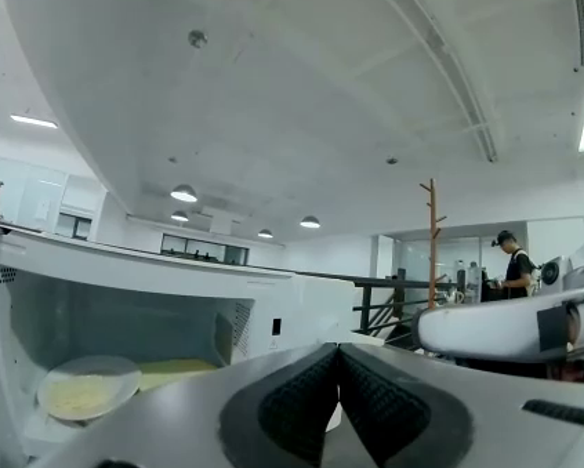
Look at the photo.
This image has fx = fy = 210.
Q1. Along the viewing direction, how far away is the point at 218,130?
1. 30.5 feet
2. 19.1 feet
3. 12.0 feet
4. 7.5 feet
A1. 3

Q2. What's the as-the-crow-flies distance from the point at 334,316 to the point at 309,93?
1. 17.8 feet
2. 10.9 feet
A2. 2

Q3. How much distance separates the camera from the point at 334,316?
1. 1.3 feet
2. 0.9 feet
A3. 2

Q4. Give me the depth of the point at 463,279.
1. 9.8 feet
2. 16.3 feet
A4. 1

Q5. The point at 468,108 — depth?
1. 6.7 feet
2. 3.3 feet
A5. 1

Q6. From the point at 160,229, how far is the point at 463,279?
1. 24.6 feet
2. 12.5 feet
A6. 1

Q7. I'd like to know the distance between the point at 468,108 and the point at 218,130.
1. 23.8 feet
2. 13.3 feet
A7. 2

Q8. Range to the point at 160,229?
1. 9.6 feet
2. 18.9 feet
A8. 2

